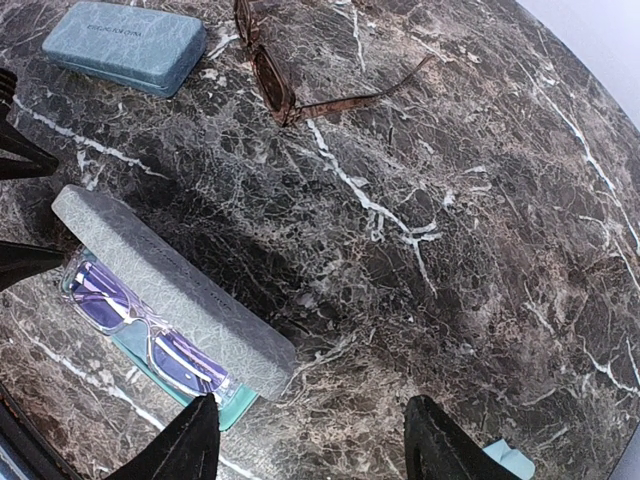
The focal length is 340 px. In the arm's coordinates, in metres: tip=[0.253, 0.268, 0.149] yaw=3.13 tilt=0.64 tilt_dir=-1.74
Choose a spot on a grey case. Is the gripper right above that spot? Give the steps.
Grey case: pixel (223, 329)
Where the gripper would land: (298, 375)
Offset right in the picture ≈ -0.034 m
Offset up in the picture ≈ 0.022 m
Picture right, in the arm's axes = (cos(yaw), sin(yaw)) = (cos(3.13), sin(3.13)) = (-1.000, 0.012)
Picture up, in the arm's axes = (-sin(yaw), cos(yaw)) = (-0.012, -1.000)
Move = offset right × picture right + offset up × picture up = -0.034 × (-1.000, 0.012) + 0.022 × (-0.012, -1.000) = (0.034, -0.022) m
Goal = tip + move = (0.253, 0.268) + (0.034, -0.022) = (0.287, 0.246) m
Distance to move = √(0.034² + (-0.022)²) = 0.040 m
Lined up (within 0.02 m)? 0.040 ≥ 0.02, so no
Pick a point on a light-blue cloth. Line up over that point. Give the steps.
Light-blue cloth: pixel (512, 459)
Where the gripper would land: (298, 375)
Offset right in the picture ≈ 0.192 m
Offset up in the picture ≈ -0.117 m
Picture right, in the arm's axes = (cos(yaw), sin(yaw)) = (cos(3.13), sin(3.13)) = (-1.000, 0.012)
Picture up, in the arm's axes = (-sin(yaw), cos(yaw)) = (-0.012, -1.000)
Move = offset right × picture right + offset up × picture up = 0.192 × (-1.000, 0.012) + (-0.117) × (-0.012, -1.000) = (-0.191, 0.119) m
Goal = tip + move = (0.253, 0.268) + (-0.191, 0.119) = (0.062, 0.387) m
Distance to move = √((-0.191)² + 0.119²) = 0.225 m
Lined up before moving (within 0.02 m)? 0.225 ≥ 0.02, so no
